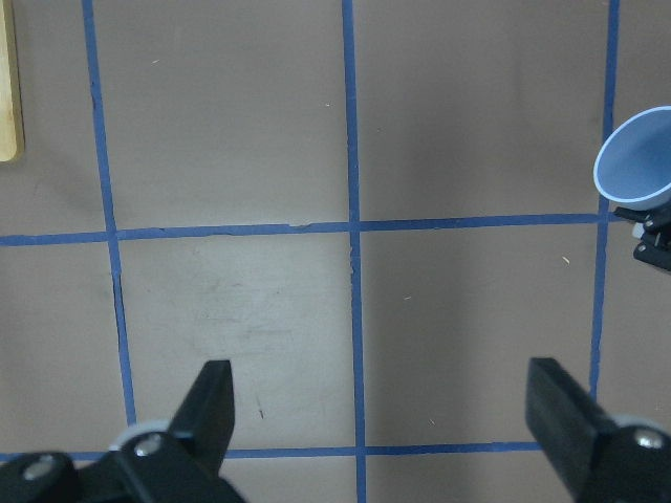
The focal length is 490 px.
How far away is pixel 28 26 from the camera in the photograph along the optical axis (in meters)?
0.453

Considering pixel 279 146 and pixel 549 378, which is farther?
pixel 279 146

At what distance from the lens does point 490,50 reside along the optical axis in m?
0.449

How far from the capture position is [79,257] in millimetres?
487

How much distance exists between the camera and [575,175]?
0.465 metres

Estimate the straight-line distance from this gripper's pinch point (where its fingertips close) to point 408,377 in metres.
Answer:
0.358

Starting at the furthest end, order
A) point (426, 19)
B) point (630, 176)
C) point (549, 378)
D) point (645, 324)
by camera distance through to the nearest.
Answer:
point (645, 324), point (426, 19), point (630, 176), point (549, 378)

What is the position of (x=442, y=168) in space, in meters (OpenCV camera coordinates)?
(0.094, -0.078, 0.467)

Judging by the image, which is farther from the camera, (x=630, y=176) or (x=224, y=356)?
(x=224, y=356)

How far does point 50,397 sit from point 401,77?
0.482m

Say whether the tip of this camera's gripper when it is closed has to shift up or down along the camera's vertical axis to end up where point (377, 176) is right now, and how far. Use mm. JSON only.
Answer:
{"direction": "up", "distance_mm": 109}

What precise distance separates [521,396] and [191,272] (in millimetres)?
357

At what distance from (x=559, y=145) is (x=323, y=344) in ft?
0.978

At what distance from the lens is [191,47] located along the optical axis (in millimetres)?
454

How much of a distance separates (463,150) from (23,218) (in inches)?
17.09

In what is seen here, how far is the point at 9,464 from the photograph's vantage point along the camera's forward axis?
93mm

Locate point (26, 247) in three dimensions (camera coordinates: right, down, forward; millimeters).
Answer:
(-316, -2, 487)

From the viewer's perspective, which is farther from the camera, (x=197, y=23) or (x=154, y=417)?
(x=154, y=417)

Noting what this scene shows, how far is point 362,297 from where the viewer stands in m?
0.488

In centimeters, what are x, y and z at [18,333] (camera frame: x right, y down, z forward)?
(-33.4, 8.6, 50.1)

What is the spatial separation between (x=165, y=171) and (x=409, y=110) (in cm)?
24.0

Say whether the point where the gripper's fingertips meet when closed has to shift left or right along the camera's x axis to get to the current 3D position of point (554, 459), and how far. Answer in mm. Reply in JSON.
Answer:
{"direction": "right", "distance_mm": 42}

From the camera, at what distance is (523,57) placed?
1.473 ft

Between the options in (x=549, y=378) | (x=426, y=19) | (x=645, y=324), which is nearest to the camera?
(x=549, y=378)

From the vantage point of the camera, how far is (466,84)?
45.4cm

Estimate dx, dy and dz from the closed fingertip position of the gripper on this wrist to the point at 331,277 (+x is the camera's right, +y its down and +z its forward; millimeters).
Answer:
(-24, -11, 327)

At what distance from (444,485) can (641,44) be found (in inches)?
18.63
